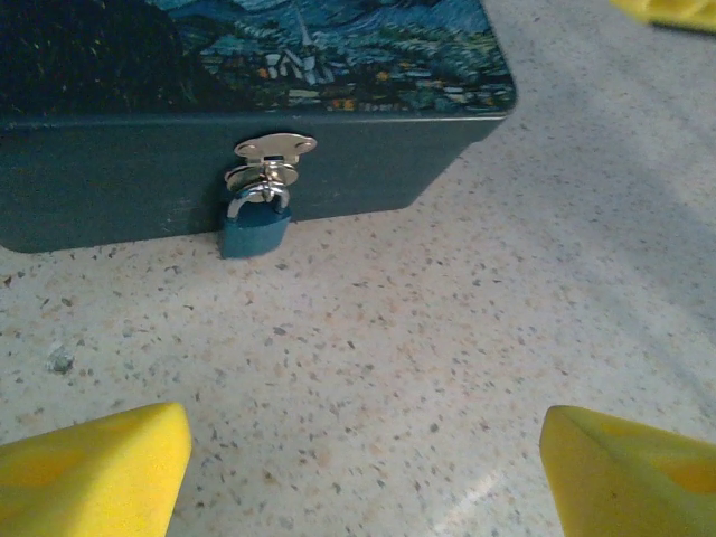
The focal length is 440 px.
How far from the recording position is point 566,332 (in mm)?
218

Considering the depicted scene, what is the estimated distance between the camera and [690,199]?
0.29 meters

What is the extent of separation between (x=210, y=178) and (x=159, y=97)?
0.03 metres

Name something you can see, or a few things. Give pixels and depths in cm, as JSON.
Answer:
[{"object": "hasp", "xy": [274, 149], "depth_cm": 12.2}, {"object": "worktop", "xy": [392, 370], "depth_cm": 17.9}, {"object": "padlock", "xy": [255, 224], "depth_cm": 15.2}]

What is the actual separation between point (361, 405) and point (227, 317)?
0.06 m

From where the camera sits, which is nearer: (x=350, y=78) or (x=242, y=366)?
(x=350, y=78)

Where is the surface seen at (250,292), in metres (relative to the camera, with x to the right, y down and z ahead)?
(-0.042, 0.010, 0.170)

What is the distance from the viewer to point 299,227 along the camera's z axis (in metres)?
0.19

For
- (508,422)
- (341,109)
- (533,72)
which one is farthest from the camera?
(533,72)

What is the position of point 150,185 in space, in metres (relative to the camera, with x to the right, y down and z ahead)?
(-0.060, -0.024, 0.126)

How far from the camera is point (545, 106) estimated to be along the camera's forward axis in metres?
0.27

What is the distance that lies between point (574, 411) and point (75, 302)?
15.4 centimetres

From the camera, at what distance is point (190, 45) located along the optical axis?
108 millimetres

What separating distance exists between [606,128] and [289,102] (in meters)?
0.26

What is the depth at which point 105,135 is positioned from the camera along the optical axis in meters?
0.10

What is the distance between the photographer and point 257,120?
0.360 ft

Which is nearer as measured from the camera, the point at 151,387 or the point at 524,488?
the point at 151,387

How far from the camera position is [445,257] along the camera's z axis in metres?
0.21
